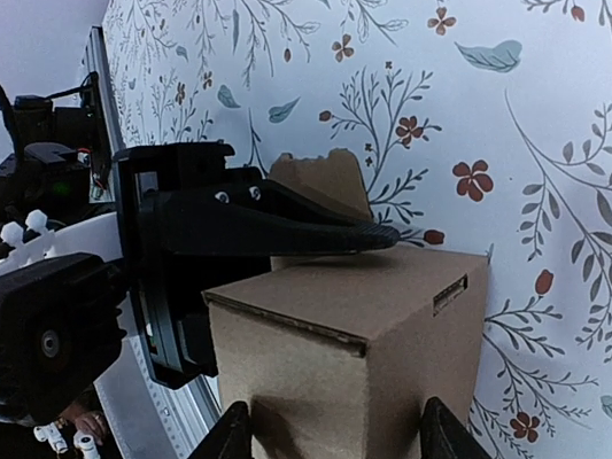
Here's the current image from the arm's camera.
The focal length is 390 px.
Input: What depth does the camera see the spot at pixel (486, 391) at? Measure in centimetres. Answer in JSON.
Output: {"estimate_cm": 14.2}
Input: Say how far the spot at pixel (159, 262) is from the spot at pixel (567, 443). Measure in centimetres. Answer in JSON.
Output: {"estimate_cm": 17.4}
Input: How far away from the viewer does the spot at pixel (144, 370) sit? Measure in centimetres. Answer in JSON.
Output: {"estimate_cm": 43.7}
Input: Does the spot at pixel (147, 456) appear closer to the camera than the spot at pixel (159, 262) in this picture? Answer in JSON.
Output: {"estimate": false}
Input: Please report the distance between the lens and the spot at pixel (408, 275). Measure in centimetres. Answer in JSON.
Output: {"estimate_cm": 11.6}
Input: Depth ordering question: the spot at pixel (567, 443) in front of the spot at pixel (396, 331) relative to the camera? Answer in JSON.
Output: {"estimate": false}
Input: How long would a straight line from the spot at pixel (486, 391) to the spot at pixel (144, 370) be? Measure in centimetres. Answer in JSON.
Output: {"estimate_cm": 41.7}
